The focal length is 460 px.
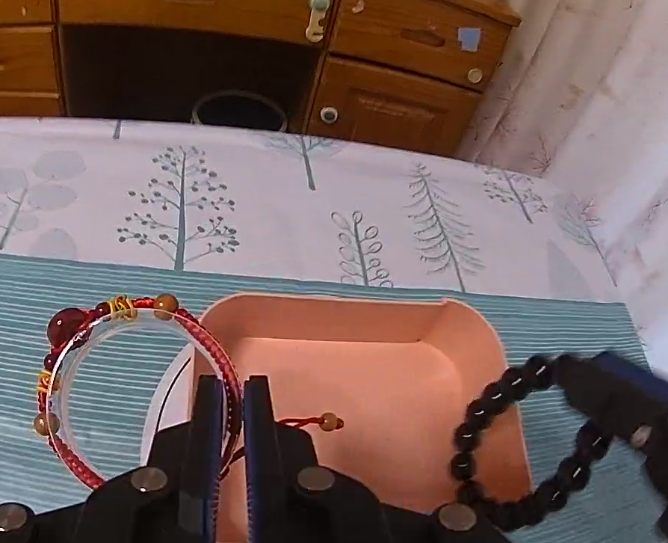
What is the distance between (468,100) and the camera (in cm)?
87.9

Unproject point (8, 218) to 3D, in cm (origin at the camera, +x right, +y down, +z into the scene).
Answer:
(-23.0, -3.8, 26.7)

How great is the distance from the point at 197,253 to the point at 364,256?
121mm

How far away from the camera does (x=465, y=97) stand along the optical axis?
871mm

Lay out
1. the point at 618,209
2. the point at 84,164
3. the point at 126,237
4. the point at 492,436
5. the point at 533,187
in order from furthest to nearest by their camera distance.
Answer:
the point at 618,209, the point at 533,187, the point at 84,164, the point at 126,237, the point at 492,436

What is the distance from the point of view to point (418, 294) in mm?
331

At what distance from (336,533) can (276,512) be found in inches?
0.47

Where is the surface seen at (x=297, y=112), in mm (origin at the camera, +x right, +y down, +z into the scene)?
(-66, -318, 884)

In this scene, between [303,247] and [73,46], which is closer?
[303,247]

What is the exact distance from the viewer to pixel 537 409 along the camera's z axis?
0.302 m

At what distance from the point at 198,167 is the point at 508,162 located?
66.8cm

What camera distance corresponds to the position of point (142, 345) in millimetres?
248

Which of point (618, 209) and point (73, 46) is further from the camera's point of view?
point (73, 46)

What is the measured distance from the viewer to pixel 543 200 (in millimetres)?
466

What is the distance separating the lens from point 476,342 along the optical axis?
0.276 meters

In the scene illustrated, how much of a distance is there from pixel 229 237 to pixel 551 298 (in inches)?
11.00

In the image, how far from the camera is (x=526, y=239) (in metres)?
0.412
